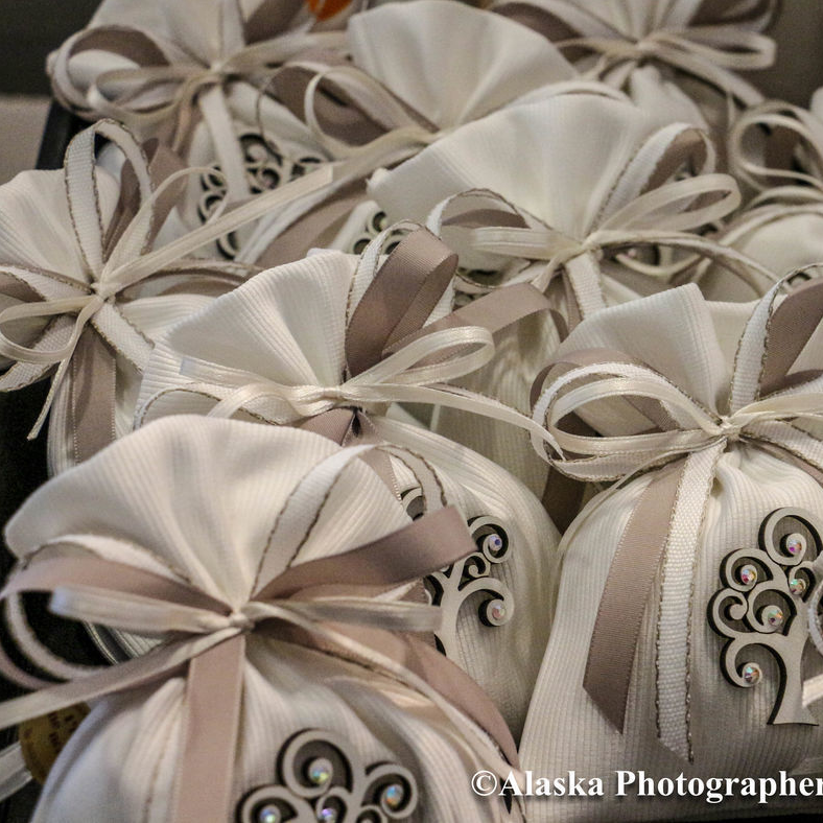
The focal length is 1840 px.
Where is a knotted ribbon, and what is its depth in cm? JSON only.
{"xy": [687, 456], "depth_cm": 42.6}
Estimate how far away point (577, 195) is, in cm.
47.4
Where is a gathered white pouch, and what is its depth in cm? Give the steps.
Position in the image: (351, 398)
Edge pixels: (267, 269), (548, 631)
Size in pixels = √((548 − 267)² + (631 − 269)²) = 458 px
Actual size ≈ 10.2 cm
Distance = focal length × actual size / size in pixels = 1840 × 10.2 / 458 = 41.0 cm
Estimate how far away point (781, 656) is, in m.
0.409
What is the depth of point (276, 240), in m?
0.484
